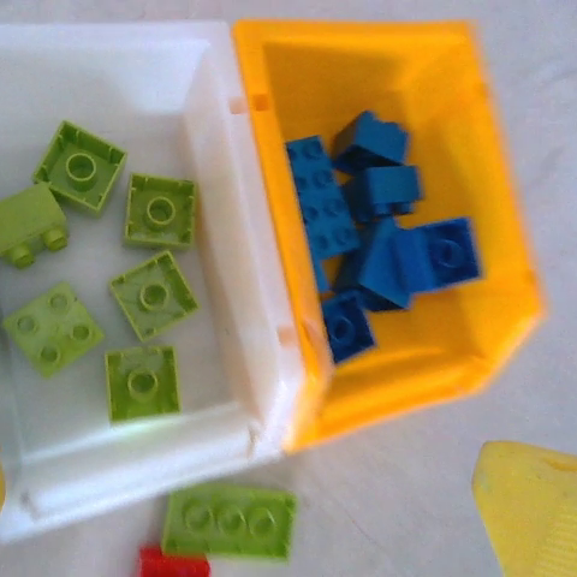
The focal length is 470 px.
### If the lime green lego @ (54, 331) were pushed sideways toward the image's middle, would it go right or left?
right

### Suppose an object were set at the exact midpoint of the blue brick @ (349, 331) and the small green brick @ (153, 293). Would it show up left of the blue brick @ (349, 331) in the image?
yes

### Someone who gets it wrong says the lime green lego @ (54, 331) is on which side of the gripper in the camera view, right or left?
right

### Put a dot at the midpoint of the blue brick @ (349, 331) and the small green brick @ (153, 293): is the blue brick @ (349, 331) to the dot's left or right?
right

